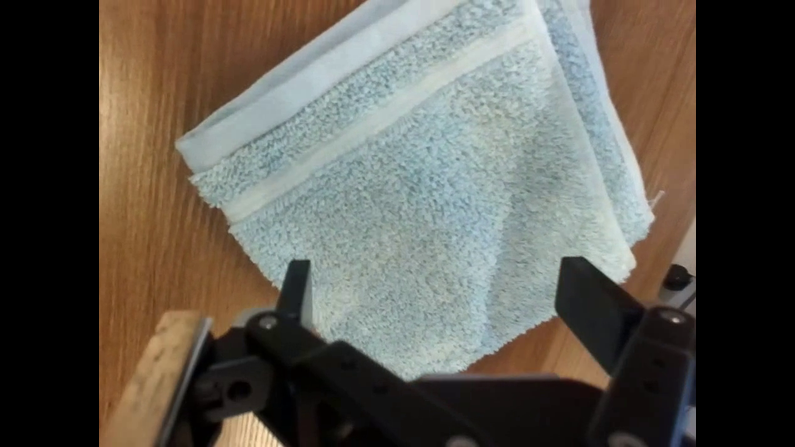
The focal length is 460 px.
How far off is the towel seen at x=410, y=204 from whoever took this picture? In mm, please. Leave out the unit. 206
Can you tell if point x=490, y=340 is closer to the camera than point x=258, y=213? nope
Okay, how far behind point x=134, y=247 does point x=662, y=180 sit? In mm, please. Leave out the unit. 69
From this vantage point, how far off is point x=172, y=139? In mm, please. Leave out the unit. 179
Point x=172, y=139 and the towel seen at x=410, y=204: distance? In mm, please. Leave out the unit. 104
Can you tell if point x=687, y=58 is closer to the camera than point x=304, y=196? nope
